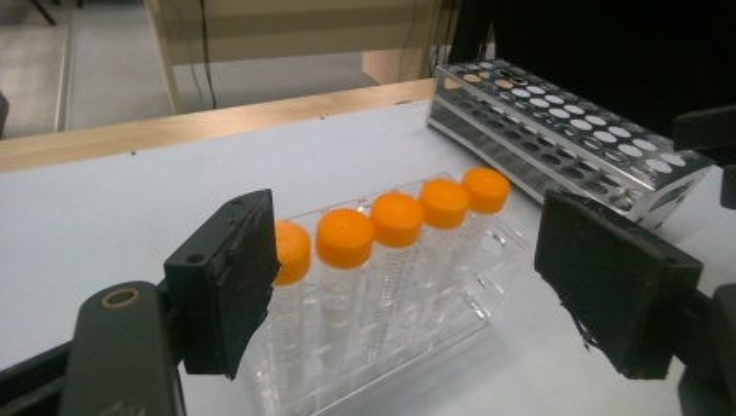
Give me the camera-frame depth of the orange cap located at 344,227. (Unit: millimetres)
Approximately 133 millimetres
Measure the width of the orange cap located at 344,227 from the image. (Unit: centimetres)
Approximately 1.9 centimetres
